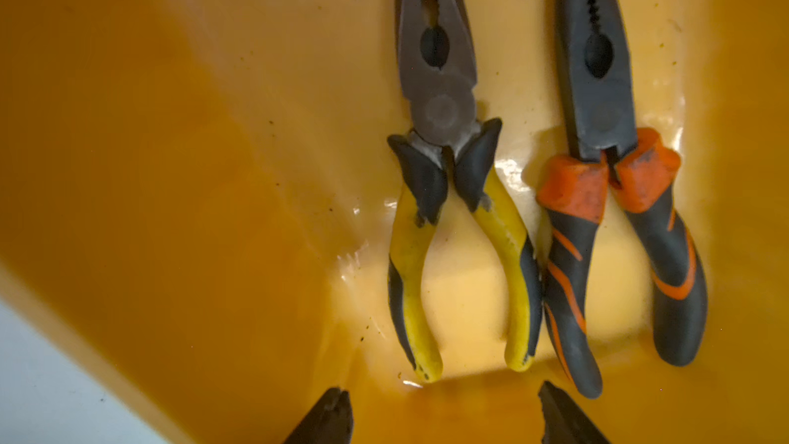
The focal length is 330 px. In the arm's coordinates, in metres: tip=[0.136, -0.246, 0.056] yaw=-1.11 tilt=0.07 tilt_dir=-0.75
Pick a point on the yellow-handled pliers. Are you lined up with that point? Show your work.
Yellow-handled pliers: at (441, 112)
Going straight down, the gripper lands at: (434, 299)
Gap right in the picture ≈ 0.002 m
Gap up in the picture ≈ 0.072 m
Picture right, in the arm's axes = (cos(yaw), sin(yaw)) = (cos(-1.11), sin(-1.11)) = (0.445, -0.896)
Picture up, in the arm's axes = (-sin(yaw), cos(yaw)) = (0.896, 0.445)
Move = gap right × picture right + gap up × picture up = 0.002 × (0.445, -0.896) + 0.072 × (0.896, 0.445) = (0.065, 0.030) m
New position = tip + move = (0.136, -0.246) + (0.065, 0.030) = (0.201, -0.216) m
Length of the move = √(0.065² + 0.030²) = 0.072 m
Lined up (within 0.02 m)? 0.072 ≥ 0.02, so no
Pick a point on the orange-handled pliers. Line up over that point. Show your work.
Orange-handled pliers: at (604, 117)
Going straight down, the gripper lands at: (434, 299)
Gap right in the picture ≈ 0.049 m
Gap up in the picture ≈ 0.070 m
Picture right, in the arm's axes = (cos(yaw), sin(yaw)) = (cos(-1.11), sin(-1.11)) = (0.445, -0.896)
Picture up, in the arm's axes = (-sin(yaw), cos(yaw)) = (0.896, 0.445)
Move = gap right × picture right + gap up × picture up = 0.049 × (0.445, -0.896) + 0.070 × (0.896, 0.445) = (0.085, -0.013) m
New position = tip + move = (0.136, -0.246) + (0.085, -0.013) = (0.221, -0.259) m
Length of the move = √(0.085² + (-0.013)²) = 0.086 m
Lined up already (within 0.02 m)? 0.086 ≥ 0.02, so no
